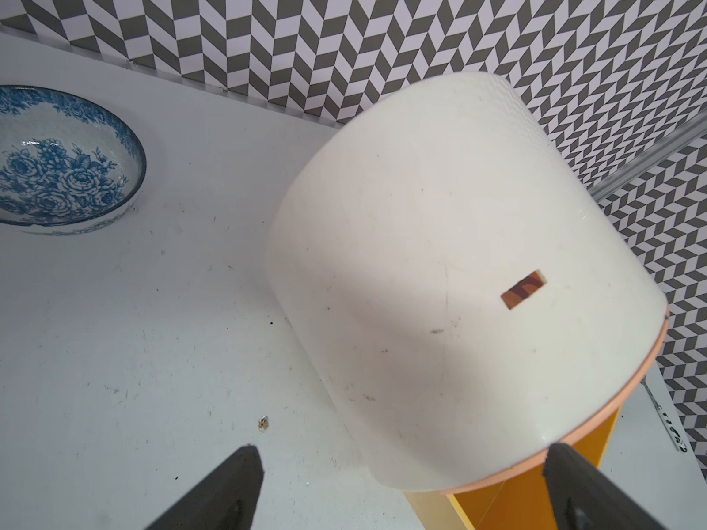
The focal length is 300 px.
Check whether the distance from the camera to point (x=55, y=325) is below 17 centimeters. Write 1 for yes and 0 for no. 0
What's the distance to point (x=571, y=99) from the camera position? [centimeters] about 49.4 centimeters
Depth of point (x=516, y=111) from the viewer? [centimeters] about 16.9 centimeters
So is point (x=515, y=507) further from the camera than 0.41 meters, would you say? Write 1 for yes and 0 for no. 0
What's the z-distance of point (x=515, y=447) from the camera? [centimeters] about 11.6 centimeters
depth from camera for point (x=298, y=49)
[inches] about 15.8 inches
